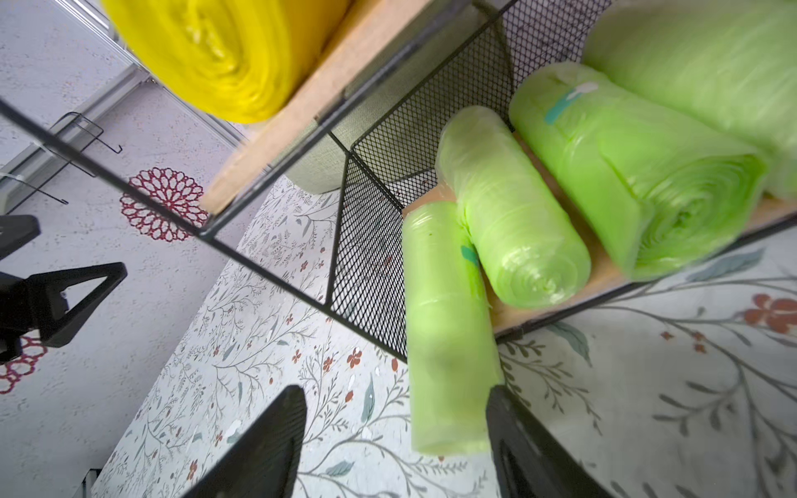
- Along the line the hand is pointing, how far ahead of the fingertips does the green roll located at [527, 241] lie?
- Approximately 2.0 inches
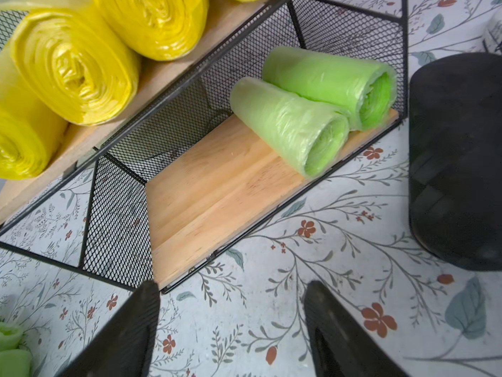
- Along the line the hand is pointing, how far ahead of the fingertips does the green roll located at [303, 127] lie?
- Approximately 5.1 inches
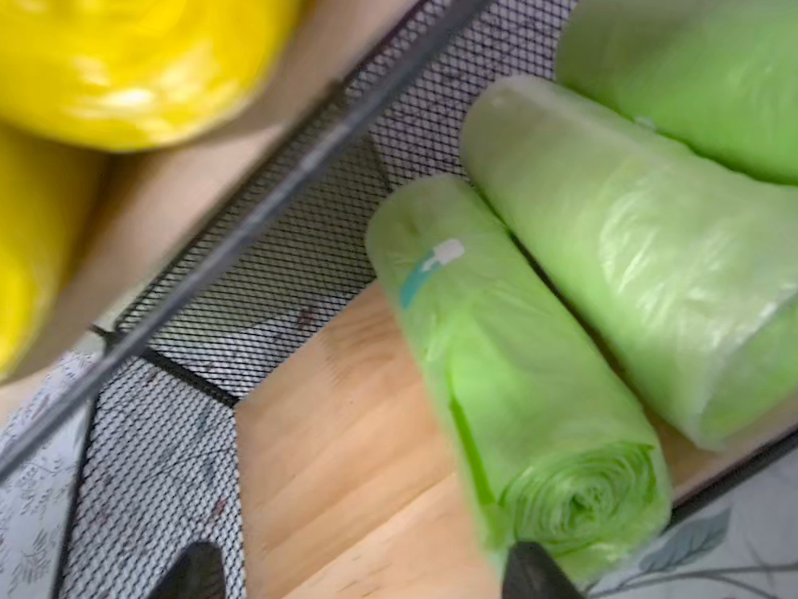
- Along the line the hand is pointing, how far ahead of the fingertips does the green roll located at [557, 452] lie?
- Approximately 1.2 inches
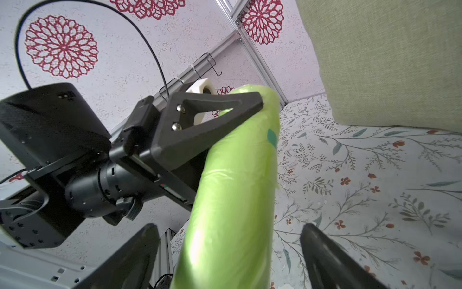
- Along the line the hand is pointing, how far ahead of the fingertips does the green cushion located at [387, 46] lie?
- Approximately 7.4 inches
